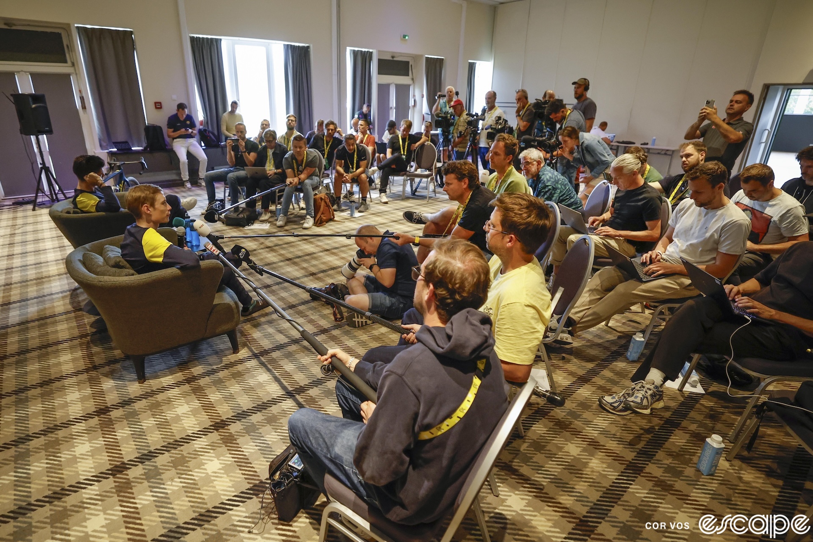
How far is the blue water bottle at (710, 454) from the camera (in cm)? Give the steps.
Opposite edges: (718, 434), (703, 475)
Real size across the line of sight ≈ 19.0 cm
Apparent size = √((718 - 703)² + (475 - 434)²) = 44 px
Focal length ≈ 430 px
Distance = focal length × real size / apparent size = 430 × 19.0 / 44 = 185.7 cm
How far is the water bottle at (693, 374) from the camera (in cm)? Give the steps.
Opposite edges: (684, 363), (698, 384)
Real size across the line of sight ≈ 15.2 cm
Apparent size = √((698 - 684)² + (384 - 363)²) = 25 px
Distance = focal length × real size / apparent size = 430 × 15.2 / 25 = 261.4 cm
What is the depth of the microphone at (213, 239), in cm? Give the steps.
Opposite edges: (193, 225), (224, 251)
Real size across the line of sight ≈ 23.9 cm
Apparent size = √((224 - 193)² + (251 - 225)²) = 40 px
Distance = focal length × real size / apparent size = 430 × 23.9 / 40 = 256.9 cm
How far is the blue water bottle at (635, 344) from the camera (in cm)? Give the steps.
Opposite edges: (641, 332), (631, 361)
Real size across the line of sight ≈ 19.9 cm
Apparent size = √((641 - 631)² + (361 - 332)²) = 31 px
Distance = focal length × real size / apparent size = 430 × 19.9 / 31 = 276.0 cm
